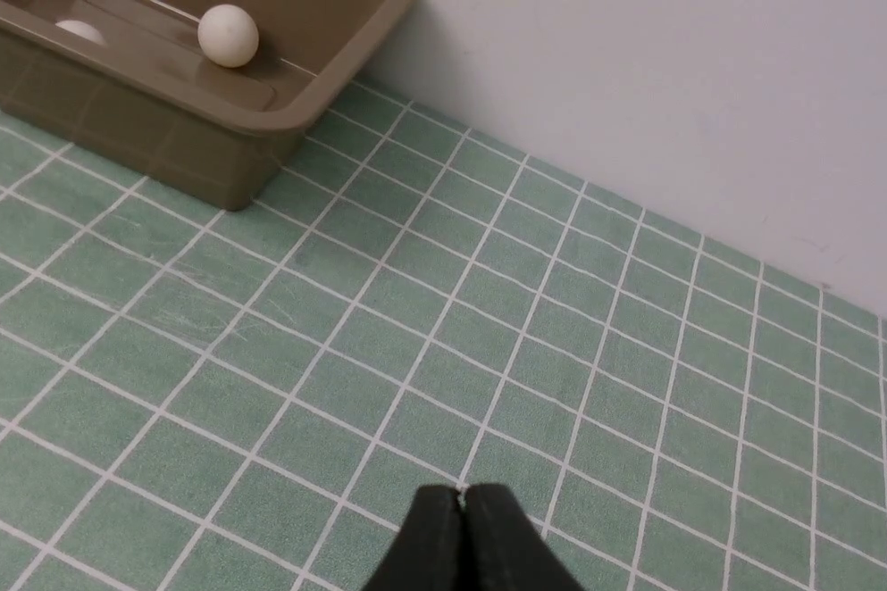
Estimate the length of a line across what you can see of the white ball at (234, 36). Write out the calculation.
Actual span: about 4.0 cm
Edge pixels: (197, 36), (258, 36)
Span in the image = 258 - 197 = 61 px
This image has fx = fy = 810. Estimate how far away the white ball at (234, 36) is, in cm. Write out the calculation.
Distance from the camera = focal length * actual span / span in the image = 810 * 4.0 / 61 = 53.1 cm
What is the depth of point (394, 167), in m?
0.559
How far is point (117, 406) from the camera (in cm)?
38.1
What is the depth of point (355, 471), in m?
0.394
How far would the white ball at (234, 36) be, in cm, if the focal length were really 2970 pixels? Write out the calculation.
Distance from the camera = focal length * actual span / span in the image = 2970 * 4.0 / 61 = 194.8 cm
